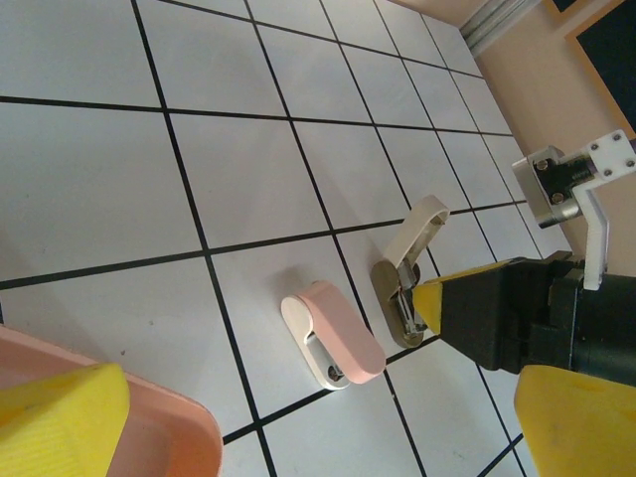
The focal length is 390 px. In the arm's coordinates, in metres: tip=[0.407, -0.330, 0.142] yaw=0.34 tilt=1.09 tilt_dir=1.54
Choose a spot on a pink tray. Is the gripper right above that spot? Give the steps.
Pink tray: pixel (171, 437)
Where the gripper would land: (197, 414)
Gap right in the image ≈ 0.001 m
Gap up in the image ≈ -0.007 m
Image right, in the arm's axes = (cos(yaw), sin(yaw)) = (cos(0.34), sin(0.34)) = (0.943, 0.333)
Image up, in the arm's axes = (-sin(yaw), cos(yaw)) = (-0.333, 0.943)
Move = gap right × image right + gap up × image up = 0.001 × (0.943, 0.333) + (-0.007) × (-0.333, 0.943) = (0.003, -0.006) m
Target = tip + move = (0.407, -0.330) + (0.003, -0.006) = (0.410, -0.336) m
Length of the move = √(0.003² + (-0.006)²) = 0.007 m
Lined up (within 0.02 m)? 0.007 < 0.02, so yes
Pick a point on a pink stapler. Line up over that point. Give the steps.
Pink stapler: pixel (343, 355)
Where the gripper would land: (197, 414)
Gap right in the image ≈ 0.078 m
Gap up in the image ≈ 0.035 m
Image right, in the arm's axes = (cos(yaw), sin(yaw)) = (cos(0.34), sin(0.34)) = (0.943, 0.333)
Image up, in the arm's axes = (-sin(yaw), cos(yaw)) = (-0.333, 0.943)
Move = gap right × image right + gap up × image up = 0.078 × (0.943, 0.333) + 0.035 × (-0.333, 0.943) = (0.062, 0.059) m
Target = tip + move = (0.407, -0.330) + (0.062, 0.059) = (0.469, -0.271) m
Length of the move = √(0.062² + 0.059²) = 0.086 m
Lined up to begin with (within 0.02 m)? 0.086 ≥ 0.02, so no
